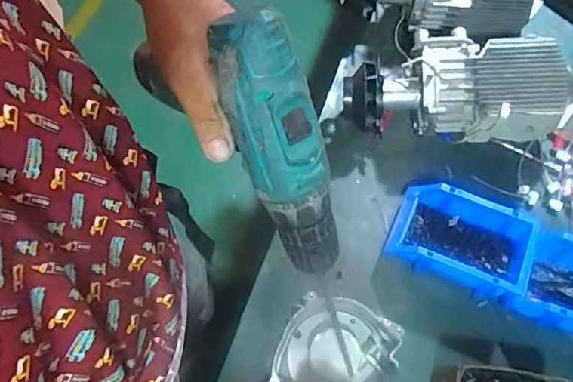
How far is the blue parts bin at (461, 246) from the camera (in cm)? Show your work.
Endpoints: (397, 211), (531, 263)
True size ≈ 20.7 cm
Size in the image = √((531 - 397)² + (263 - 211)²) = 144 px
Focal length ≈ 500 px
Distance = focal length × true size / size in the image = 500 × 20.7 / 144 = 71.9 cm
